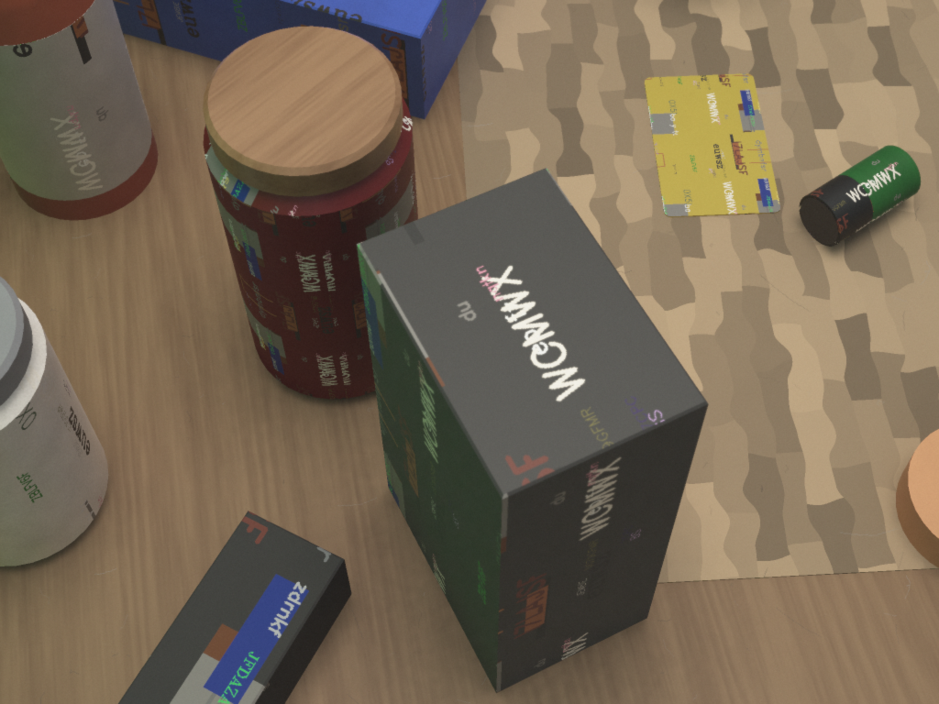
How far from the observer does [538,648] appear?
0.495 m

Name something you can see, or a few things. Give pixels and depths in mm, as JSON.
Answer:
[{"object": "battery", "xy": [859, 195], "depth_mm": 607}, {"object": "box", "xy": [526, 422], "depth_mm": 384}]

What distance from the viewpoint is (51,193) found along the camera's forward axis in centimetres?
61.9

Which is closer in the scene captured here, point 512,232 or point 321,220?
point 512,232

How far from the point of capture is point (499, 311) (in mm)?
404

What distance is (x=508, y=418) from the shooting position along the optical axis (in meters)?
0.385

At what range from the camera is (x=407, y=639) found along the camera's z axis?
20.78 inches

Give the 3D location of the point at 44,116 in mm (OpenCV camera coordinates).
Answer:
(-178, -98, 575)

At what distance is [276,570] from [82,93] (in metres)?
0.220

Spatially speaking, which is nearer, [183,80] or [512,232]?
[512,232]

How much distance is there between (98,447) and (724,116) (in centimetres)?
33.2

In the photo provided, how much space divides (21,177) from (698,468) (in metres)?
0.325

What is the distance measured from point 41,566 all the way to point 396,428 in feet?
0.547

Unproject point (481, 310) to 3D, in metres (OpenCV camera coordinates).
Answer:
(0.004, -0.012, 0.404)

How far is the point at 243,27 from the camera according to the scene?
657 mm

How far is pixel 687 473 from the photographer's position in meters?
0.424

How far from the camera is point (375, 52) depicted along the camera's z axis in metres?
0.482

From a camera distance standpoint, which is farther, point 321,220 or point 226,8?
point 226,8
